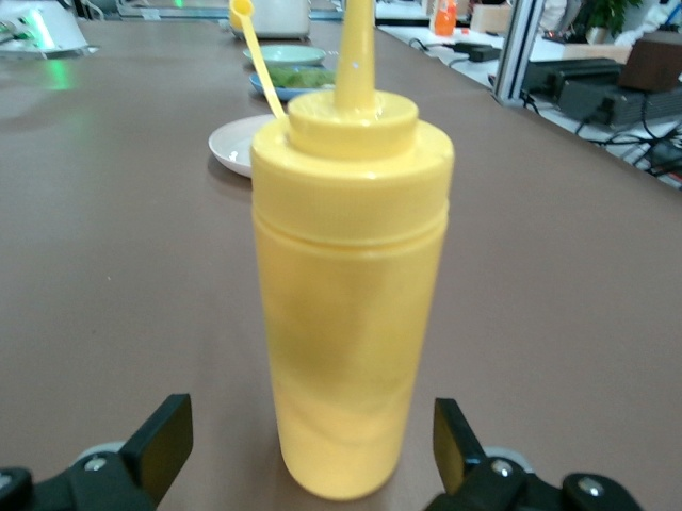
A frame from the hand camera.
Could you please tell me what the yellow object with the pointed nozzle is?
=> A squeeze bottle
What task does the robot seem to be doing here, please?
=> Reaching to grasp a bottle
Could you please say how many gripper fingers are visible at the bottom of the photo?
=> There are two gripper fingers visible.
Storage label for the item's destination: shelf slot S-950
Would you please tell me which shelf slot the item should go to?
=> S-950
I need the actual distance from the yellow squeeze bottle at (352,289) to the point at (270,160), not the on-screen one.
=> about 4.2 centimetres
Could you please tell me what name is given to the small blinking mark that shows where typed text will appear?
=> The cursor
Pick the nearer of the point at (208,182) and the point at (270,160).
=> the point at (270,160)
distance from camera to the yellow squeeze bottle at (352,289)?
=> about 11.7 centimetres
